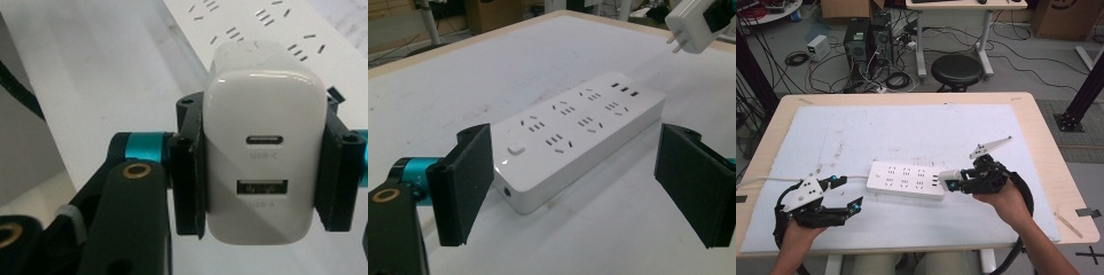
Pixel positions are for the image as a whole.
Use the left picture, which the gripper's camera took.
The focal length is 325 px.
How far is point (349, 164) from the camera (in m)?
0.081
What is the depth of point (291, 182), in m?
0.094
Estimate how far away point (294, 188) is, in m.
0.094
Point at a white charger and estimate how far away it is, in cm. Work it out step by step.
Location: (264, 159)
Opposite edges: (207, 142), (321, 142)
Span in pixels = 321 - 207 = 114 px
Physical span ~ 3.2 cm
Depth = focal length * physical span / span in pixels = 325 * 3.2 / 114 = 9.1 cm
